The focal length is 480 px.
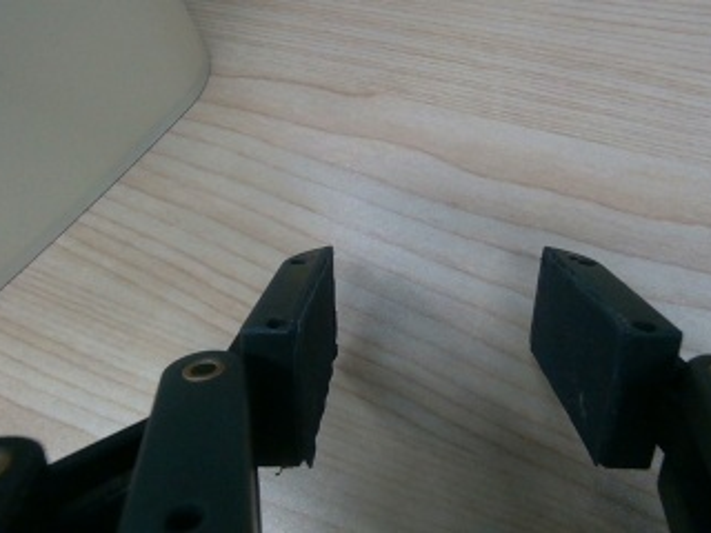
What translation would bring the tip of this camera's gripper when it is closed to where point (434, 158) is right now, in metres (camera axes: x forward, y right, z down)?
(0.023, 0.006, -0.037)

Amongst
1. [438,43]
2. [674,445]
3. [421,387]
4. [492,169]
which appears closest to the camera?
[674,445]

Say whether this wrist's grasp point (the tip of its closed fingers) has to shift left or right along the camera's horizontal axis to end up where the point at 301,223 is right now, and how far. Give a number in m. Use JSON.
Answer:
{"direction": "left", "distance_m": 0.031}

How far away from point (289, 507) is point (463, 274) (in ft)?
0.215

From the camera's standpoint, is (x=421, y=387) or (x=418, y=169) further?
(x=418, y=169)

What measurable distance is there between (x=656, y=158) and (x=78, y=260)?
0.532 feet

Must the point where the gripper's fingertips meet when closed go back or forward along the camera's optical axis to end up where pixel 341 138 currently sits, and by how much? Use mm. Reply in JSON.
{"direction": "forward", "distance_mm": 33}

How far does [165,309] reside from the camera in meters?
0.131

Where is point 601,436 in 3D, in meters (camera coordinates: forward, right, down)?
(0.070, 0.037, 0.025)

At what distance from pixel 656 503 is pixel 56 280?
6.26 inches

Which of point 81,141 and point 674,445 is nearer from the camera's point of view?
point 674,445

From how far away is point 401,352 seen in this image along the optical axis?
11.3 cm

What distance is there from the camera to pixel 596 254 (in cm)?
11.3

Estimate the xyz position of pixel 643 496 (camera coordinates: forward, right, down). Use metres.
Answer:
(0.090, 0.056, 0.045)

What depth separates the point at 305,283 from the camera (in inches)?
3.26

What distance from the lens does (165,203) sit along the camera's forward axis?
0.147m

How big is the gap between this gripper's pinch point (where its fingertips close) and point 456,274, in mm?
12

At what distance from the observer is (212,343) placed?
0.408 ft

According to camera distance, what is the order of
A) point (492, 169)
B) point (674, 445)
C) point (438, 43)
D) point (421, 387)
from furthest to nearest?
point (438, 43) → point (492, 169) → point (421, 387) → point (674, 445)

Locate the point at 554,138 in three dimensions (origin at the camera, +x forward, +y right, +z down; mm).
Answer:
(129, 55, -35)

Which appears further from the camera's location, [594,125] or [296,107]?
[296,107]

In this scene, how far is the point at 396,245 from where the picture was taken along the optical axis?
125 millimetres

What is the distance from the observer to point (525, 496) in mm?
95

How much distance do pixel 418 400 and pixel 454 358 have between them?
13 mm

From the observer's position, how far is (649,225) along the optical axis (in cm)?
11.3

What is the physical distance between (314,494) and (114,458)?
49mm

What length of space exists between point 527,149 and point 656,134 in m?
0.034
